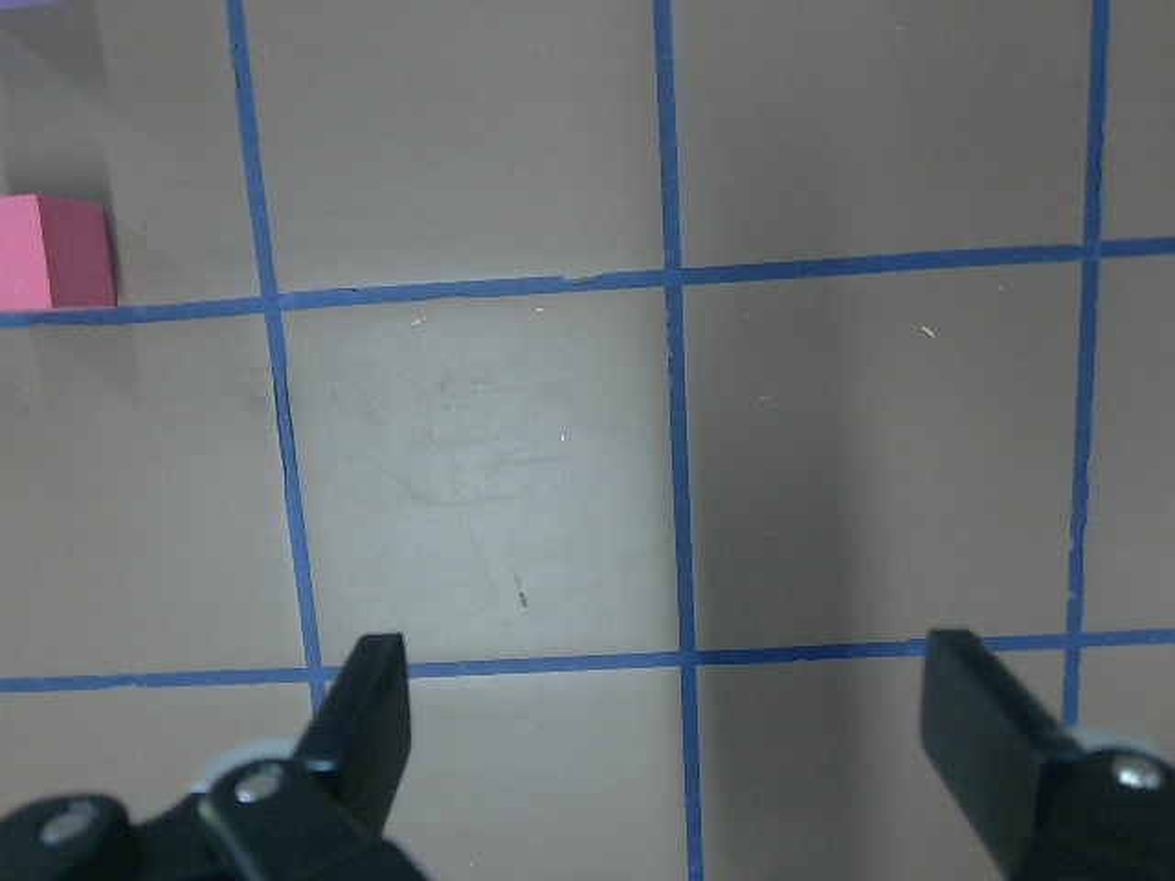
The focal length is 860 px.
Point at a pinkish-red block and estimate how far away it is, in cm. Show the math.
Location: (55, 246)
Opposite edges: (57, 199), (57, 307)
Span in the image = 307 - 199 = 108 px
Physical span ≈ 5.9 cm
Depth = focal length × physical span / span in the image = 860 × 5.9 / 108 = 47.0 cm
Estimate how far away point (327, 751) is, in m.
0.110
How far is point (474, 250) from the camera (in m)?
0.501
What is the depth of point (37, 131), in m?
0.495
